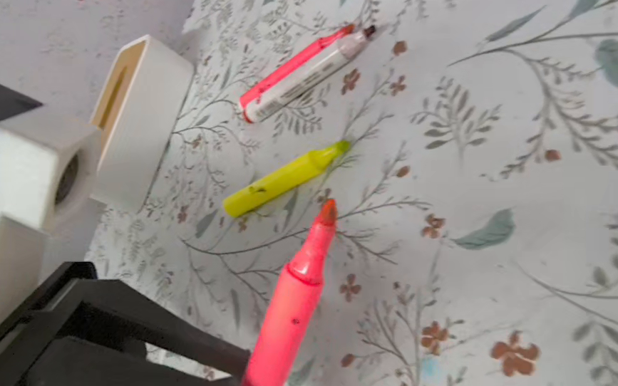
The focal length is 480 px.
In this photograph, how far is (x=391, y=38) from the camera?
31.0 centimetres

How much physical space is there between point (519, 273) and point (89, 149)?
166mm

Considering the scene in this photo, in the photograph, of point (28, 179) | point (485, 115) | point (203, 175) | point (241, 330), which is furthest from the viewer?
point (203, 175)

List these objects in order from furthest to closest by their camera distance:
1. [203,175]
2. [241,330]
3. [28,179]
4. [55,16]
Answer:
[55,16] → [203,175] → [241,330] → [28,179]

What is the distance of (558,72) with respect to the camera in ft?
0.709

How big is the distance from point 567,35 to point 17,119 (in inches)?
8.58

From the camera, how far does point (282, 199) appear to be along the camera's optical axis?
13.13 inches

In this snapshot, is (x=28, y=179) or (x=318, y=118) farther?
(x=318, y=118)

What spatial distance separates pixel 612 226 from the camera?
0.176m

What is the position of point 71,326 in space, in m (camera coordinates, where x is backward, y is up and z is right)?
(-0.173, -0.048, -0.090)

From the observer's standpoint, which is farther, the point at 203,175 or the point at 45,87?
the point at 45,87

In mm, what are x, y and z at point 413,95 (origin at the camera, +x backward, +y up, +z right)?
(-276, 50, 58)

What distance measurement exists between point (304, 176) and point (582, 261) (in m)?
0.173

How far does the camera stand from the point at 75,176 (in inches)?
5.97

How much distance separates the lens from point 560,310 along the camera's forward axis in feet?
0.582

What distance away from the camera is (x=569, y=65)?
0.214 meters

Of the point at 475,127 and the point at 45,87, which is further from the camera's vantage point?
the point at 45,87

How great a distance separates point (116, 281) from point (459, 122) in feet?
0.579

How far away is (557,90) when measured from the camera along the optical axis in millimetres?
213

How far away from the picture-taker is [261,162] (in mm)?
372

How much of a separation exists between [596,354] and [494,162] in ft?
0.288

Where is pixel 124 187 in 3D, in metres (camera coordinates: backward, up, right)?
(-0.512, 0.004, -0.202)

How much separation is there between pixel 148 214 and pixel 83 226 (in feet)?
0.792
